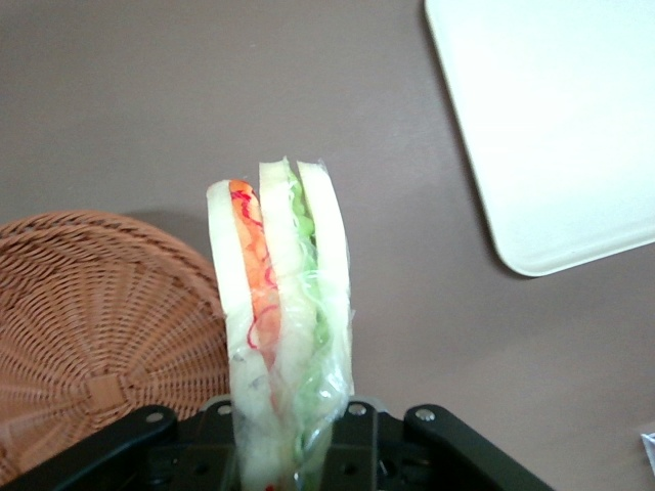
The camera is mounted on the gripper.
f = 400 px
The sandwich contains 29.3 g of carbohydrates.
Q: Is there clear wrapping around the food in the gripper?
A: Yes, clear plastic wrap.
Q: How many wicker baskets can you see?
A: There is one wicker basket.
Q: How far is the sandwich seen at <282, 307> from me, looking through this camera in metres? Leave out the unit.
A: 0.131
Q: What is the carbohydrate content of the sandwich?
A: The sandwich contains 29.3 g of carbohydrates.
Q: Is the spot at pixel <163, 332> nearer than 0.14 meters to the camera or not? Yes or no?
A: no
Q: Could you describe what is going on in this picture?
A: A black gripper is holding a plastic-wrapped sandwich with white bread and red-orange and green fillings. A brown wicker basket sits to the left and a pale tray lies at the upper right, all on a grey-brown surface.
